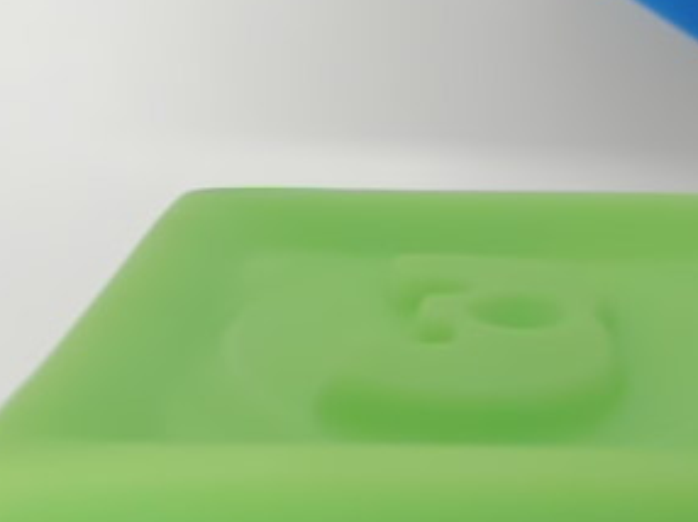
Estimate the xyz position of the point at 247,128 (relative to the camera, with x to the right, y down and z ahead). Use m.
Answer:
(-0.022, -0.029, 0.271)

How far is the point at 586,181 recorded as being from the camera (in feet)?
0.87

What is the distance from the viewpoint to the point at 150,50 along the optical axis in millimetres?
268

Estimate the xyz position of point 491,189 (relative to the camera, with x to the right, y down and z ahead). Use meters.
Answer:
(0.031, -0.016, 0.267)

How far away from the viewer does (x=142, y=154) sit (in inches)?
10.83

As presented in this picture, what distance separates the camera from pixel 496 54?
25.9cm

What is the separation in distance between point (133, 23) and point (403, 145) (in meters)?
0.06

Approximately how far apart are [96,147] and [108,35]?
2.5 cm

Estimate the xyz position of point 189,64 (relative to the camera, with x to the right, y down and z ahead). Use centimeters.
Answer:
(-3.4, -4.2, 26.8)

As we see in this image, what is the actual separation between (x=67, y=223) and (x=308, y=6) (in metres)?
0.07

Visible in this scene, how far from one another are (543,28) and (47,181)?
4.43 inches

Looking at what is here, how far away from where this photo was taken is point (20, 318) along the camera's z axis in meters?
0.29

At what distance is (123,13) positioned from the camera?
26.7 centimetres

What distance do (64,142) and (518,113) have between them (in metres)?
0.10

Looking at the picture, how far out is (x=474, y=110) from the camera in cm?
26.3

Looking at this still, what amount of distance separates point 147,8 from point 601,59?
9.6cm

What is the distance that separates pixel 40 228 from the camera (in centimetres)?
28.3

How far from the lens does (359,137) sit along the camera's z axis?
268 millimetres
